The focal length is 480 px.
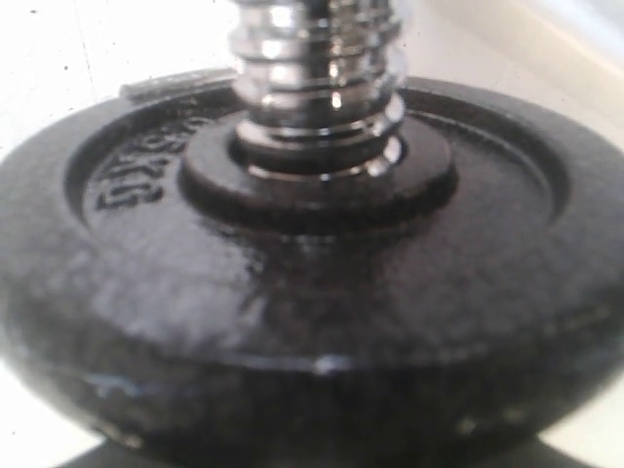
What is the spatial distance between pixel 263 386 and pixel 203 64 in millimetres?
134

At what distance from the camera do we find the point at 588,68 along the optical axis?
7.33 inches

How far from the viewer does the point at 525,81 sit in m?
0.185

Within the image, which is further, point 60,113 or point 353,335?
point 60,113

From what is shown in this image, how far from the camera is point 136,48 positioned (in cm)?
16.0

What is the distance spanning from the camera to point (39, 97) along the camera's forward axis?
15.9 cm

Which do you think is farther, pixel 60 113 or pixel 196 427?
pixel 60 113

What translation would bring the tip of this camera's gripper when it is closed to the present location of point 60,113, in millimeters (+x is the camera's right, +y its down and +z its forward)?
(-84, -65, 41)

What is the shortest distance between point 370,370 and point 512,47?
166mm

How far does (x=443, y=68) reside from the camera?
7.05 inches

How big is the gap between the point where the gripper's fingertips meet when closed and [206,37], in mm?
107

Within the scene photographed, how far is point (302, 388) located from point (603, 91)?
19.1 cm

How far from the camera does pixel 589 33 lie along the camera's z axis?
18.4cm

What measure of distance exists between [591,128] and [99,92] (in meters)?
0.184

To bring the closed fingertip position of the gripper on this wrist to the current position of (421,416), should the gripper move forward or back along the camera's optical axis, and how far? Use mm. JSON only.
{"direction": "back", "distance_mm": 65}

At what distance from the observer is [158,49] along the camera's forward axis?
161mm

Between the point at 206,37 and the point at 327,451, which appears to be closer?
the point at 327,451

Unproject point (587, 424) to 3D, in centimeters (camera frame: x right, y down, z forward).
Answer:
(12.1, 9.3, 21.1)

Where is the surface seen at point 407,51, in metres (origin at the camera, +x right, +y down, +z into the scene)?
(0.035, -0.059, 0.176)

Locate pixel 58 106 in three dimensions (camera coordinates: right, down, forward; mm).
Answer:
(-83, -35, 160)

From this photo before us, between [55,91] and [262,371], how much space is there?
14.4 centimetres

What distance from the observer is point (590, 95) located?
191 mm

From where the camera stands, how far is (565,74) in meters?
0.187
